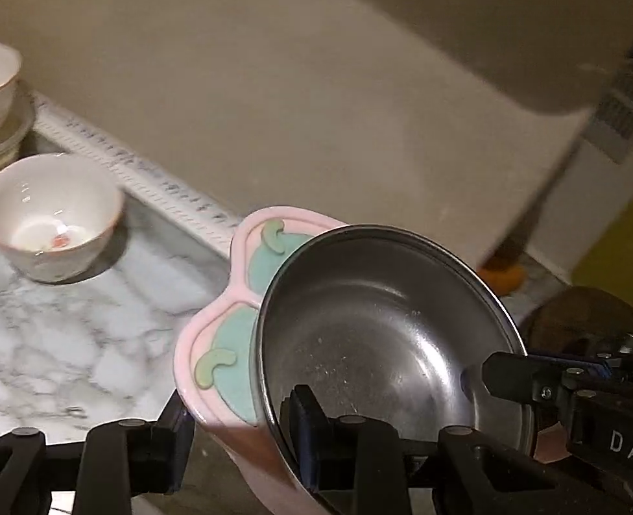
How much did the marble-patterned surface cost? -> I can't tell its price from the photo.
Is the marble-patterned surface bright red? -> No, it's white and grey.
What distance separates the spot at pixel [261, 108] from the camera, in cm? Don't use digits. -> twenty-nine centimetres
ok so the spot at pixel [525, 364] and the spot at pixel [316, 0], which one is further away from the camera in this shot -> the spot at pixel [316, 0]
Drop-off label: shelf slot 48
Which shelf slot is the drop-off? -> The drop-off is shelf slot 48.
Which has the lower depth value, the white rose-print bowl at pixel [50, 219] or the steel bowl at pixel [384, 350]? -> the steel bowl
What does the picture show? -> Black gripper parts are around a metal bowl with a pink and teal outer holder, near small white bowls on a marble-patterned surface.
